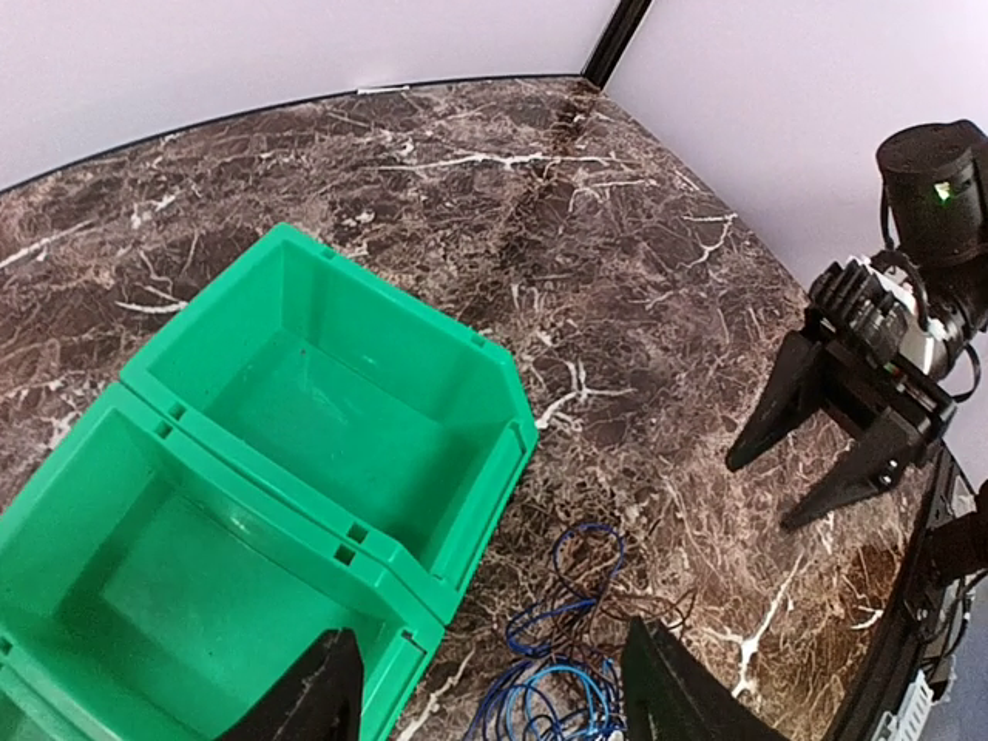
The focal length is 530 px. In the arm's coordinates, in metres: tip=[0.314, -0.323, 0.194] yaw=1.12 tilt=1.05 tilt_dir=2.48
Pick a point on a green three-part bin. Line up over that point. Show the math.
Green three-part bin: pixel (145, 570)
Where the gripper would land: (377, 671)
Gap right in the picture ≈ -0.122 m
Gap up in the picture ≈ 0.034 m
Picture right, in the arm's axes = (cos(yaw), sin(yaw)) = (cos(1.12), sin(1.12)) = (0.436, 0.900)
Picture up, in the arm's axes = (-sin(yaw), cos(yaw)) = (-0.900, 0.436)
Move = gap right * picture right + gap up * picture up = -0.122 * (0.436, 0.900) + 0.034 * (-0.900, 0.436) = (-0.084, -0.095) m
Target = tip + move = (0.314, -0.323) + (-0.084, -0.095) = (0.230, -0.418) m
Distance to move = sqrt((-0.084)^2 + (-0.095)^2) = 0.127 m
Lined up to begin with (within 0.02 m)? 0.127 >= 0.02, so no
